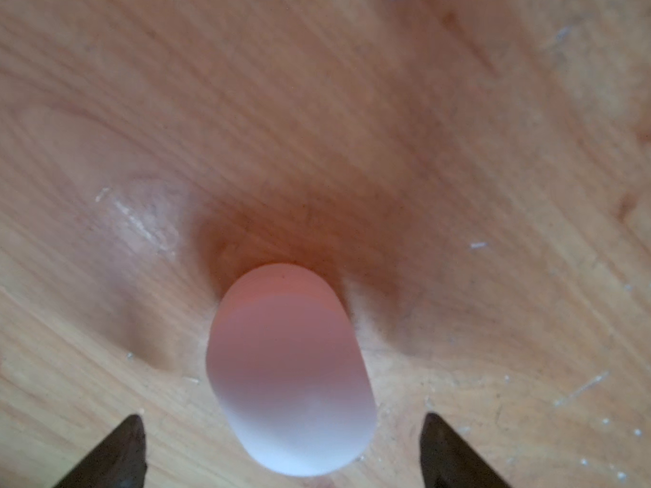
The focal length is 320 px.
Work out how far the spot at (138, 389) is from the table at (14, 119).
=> ~8.7 centimeters
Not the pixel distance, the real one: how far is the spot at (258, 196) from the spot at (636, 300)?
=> ~13.1 centimeters
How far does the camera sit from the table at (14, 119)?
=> ~7.4 centimeters
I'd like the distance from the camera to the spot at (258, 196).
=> ~9.2 centimeters
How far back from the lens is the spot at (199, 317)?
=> ~10.0 centimeters
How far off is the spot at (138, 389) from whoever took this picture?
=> ~10.5 centimeters
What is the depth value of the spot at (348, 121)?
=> ~9.0 centimeters
